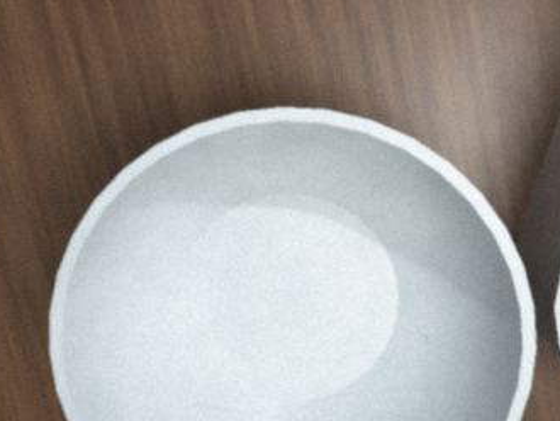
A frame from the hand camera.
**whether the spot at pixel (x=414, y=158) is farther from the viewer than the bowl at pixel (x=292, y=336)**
No

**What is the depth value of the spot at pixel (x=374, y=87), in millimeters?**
About 228 mm from the camera.

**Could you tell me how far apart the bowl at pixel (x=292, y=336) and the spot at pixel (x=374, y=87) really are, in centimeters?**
It's about 7.5 cm.

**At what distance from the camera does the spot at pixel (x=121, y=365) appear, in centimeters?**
22.4 cm.

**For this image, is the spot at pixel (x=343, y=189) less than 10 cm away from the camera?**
No

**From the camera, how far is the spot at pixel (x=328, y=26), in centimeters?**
Approximately 22.4 cm.

